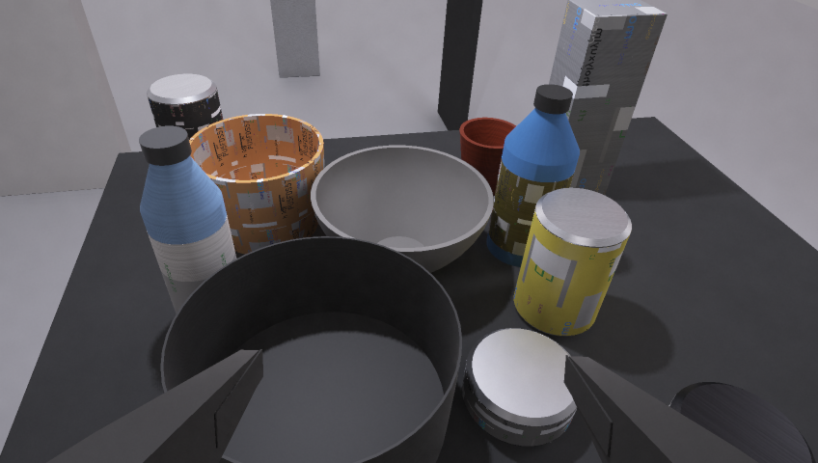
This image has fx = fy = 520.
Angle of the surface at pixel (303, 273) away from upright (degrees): 1 deg
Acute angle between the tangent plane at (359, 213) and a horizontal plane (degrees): 52 deg
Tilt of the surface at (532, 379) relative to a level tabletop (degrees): 0 deg
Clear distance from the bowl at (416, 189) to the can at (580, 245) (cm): 3.5cm
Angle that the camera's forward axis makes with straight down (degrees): 51 deg
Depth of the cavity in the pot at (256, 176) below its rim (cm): 8.9cm
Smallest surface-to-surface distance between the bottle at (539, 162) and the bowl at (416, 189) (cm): 1.1cm
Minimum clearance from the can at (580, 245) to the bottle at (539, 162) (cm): 1.7cm
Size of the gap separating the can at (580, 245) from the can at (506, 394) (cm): 2.7cm
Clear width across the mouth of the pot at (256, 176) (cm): 12.0cm
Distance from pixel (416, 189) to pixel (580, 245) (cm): 20.4cm
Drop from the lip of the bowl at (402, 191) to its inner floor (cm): 7.7cm
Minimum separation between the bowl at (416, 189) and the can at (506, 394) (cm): 6.8cm
